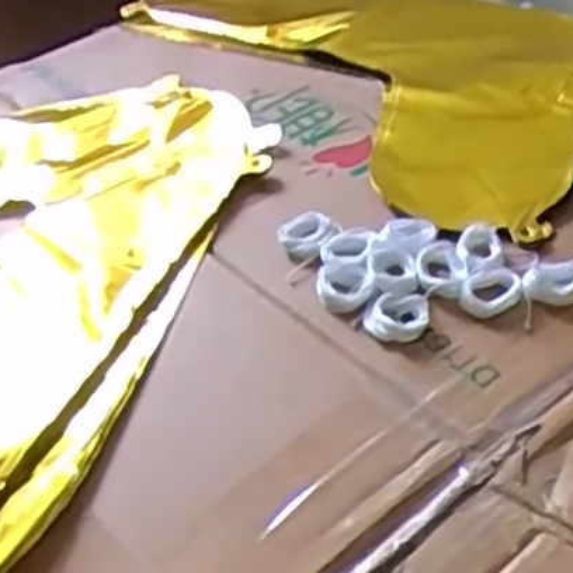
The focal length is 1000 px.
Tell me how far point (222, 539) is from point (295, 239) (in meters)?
0.18

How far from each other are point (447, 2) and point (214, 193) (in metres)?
0.28

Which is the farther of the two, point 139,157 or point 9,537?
point 139,157

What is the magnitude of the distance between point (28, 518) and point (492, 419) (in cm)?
19.5

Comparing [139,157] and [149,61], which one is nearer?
[139,157]

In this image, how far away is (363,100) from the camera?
2.142ft

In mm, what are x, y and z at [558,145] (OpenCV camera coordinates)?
(157, -82, 572)

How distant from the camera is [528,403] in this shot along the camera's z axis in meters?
0.43

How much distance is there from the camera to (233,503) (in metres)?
0.40

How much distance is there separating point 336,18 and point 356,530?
1.496 ft

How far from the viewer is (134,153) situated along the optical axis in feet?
1.99

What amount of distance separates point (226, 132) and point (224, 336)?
17.5 cm

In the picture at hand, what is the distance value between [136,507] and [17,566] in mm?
50

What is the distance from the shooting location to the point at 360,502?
40.1 centimetres

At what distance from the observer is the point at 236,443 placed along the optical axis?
1.419 feet

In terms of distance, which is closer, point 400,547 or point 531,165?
point 400,547

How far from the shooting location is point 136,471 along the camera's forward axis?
0.43 m

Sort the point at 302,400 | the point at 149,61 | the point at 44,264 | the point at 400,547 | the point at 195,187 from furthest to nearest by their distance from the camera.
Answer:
the point at 149,61 > the point at 195,187 > the point at 44,264 > the point at 302,400 > the point at 400,547

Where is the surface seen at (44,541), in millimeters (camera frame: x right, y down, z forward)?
(-96, 101, 404)

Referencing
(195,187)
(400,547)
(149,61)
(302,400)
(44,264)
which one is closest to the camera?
(400,547)

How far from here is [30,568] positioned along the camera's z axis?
39.5cm

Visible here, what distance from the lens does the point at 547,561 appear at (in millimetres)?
367

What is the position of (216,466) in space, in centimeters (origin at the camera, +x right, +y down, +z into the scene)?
(-2.9, 7.5, 42.2)
